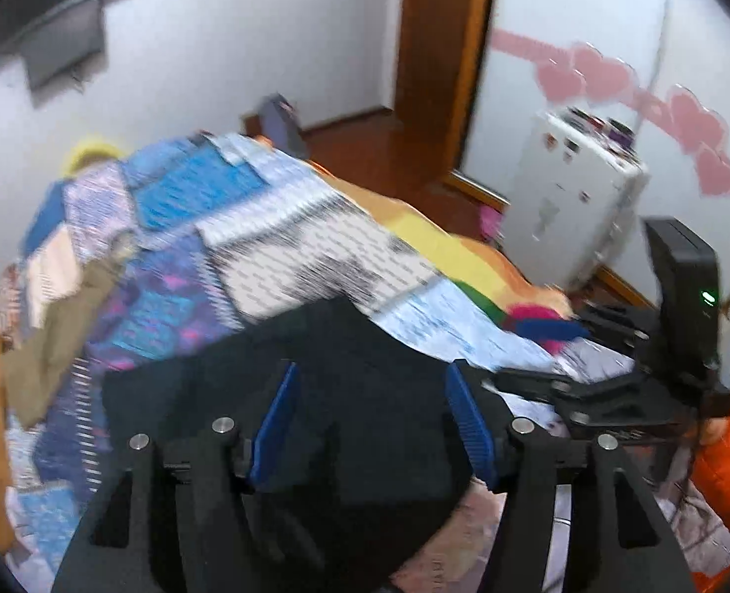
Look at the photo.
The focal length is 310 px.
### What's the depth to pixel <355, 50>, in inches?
about 62.2 inches

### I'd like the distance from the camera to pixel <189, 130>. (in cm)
about 121.4 centimetres

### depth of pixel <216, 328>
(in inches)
about 11.4 inches

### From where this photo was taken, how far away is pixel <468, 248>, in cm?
about 40.5 centimetres

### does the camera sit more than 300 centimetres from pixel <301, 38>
no

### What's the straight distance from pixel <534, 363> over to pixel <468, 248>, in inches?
about 7.6 inches

